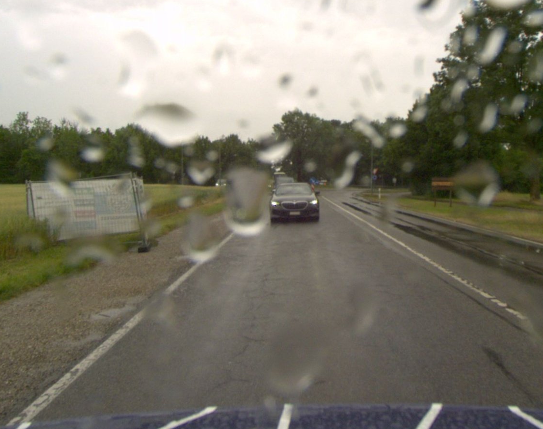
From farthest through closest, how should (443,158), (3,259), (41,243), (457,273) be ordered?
(443,158) > (41,243) > (3,259) > (457,273)

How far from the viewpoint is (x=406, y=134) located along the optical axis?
3993cm

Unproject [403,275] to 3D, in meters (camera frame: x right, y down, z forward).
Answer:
(2.29, 1.04, 7.55)

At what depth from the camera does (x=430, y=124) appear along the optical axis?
37645mm

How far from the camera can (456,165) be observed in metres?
36.5

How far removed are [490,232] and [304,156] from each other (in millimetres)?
54592

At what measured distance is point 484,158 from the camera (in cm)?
3552

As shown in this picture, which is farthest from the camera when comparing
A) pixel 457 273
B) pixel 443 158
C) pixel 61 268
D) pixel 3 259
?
pixel 443 158

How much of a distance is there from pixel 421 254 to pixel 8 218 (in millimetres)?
11253

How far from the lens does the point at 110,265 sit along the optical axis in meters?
10.4

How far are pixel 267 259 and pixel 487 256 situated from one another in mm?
4846

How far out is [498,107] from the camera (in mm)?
28616

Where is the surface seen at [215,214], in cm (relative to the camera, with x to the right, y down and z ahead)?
(-282, -4, 2287)

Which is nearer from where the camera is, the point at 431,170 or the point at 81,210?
the point at 81,210

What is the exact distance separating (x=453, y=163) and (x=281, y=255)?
101 feet

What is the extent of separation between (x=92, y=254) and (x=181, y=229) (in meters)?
6.42

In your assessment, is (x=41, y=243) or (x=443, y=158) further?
(x=443, y=158)

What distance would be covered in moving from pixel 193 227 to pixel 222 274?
402 inches

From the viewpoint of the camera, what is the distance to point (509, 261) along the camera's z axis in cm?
878

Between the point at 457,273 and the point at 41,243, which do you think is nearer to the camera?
the point at 457,273

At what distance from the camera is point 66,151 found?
80.8m

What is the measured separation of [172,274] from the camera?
8755 mm

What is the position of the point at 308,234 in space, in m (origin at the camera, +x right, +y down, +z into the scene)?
(1.18, 0.59, 13.44)
